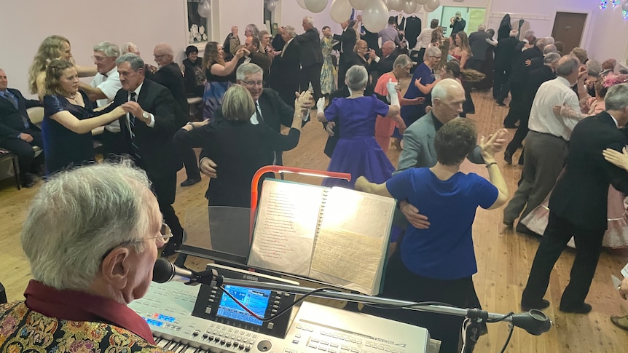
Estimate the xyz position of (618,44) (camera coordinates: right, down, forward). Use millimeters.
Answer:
(6312, -2737, 9234)

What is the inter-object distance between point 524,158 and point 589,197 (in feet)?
5.07

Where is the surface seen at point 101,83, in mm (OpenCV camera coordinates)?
(-1963, -862, 4113)

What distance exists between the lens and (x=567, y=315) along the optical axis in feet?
10.3

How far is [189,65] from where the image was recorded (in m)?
6.61

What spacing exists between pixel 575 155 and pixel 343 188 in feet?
5.91

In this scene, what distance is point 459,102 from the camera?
272cm

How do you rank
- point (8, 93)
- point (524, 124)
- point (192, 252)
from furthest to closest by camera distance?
1. point (524, 124)
2. point (8, 93)
3. point (192, 252)

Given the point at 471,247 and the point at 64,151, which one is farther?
the point at 64,151

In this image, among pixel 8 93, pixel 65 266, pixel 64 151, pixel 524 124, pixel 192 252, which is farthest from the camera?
pixel 524 124

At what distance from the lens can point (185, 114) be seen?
4.42m

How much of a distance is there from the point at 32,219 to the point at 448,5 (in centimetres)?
1639

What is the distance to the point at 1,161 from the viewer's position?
464 cm

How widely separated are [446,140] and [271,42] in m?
7.28

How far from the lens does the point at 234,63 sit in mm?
4859

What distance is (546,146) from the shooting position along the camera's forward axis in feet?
13.1

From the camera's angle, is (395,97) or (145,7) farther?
(145,7)

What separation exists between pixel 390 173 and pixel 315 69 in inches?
164

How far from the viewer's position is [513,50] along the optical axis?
31.7 ft

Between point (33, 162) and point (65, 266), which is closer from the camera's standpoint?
point (65, 266)

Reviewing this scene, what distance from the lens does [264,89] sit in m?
3.66

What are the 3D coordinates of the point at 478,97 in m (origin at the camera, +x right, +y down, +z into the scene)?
(3.84, -1.84, 10.41)

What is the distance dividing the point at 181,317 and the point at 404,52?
32.5 feet
